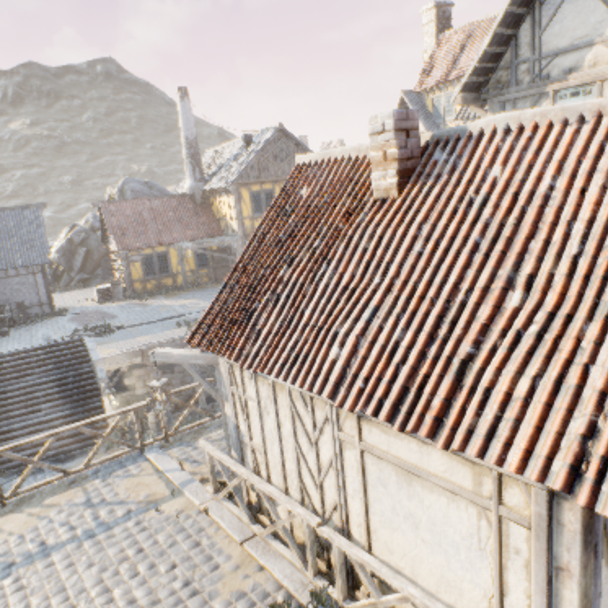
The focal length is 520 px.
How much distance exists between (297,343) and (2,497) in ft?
23.7

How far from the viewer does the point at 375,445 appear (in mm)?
6011

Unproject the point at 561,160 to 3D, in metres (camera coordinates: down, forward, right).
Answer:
(-1.61, 6.02, 2.89)

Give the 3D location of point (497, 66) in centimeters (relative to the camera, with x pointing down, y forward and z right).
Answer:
(-566, 1276, 461)

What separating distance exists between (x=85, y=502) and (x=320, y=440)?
5783 mm

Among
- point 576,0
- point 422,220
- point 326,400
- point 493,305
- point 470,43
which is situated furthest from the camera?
point 470,43

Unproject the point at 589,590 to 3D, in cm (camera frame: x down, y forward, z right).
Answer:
(248, 451, 245)

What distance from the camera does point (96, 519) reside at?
9365mm

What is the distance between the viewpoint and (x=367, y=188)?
8318mm

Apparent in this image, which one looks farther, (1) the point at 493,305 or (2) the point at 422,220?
(2) the point at 422,220

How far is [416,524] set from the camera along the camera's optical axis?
5.75 metres

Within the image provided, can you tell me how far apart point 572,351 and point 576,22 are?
9718 millimetres

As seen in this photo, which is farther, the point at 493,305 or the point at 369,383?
the point at 369,383

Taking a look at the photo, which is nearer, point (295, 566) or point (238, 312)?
point (295, 566)

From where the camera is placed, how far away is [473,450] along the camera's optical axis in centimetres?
472

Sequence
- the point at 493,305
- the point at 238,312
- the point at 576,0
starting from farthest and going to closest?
1. the point at 576,0
2. the point at 238,312
3. the point at 493,305

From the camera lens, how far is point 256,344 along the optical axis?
315 inches

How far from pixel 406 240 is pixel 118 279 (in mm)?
29630

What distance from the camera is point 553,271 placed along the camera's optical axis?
5284 millimetres

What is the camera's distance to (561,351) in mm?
4777

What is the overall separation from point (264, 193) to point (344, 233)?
23.7m

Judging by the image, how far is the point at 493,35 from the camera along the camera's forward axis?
39.0 ft

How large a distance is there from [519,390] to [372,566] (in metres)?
2.80
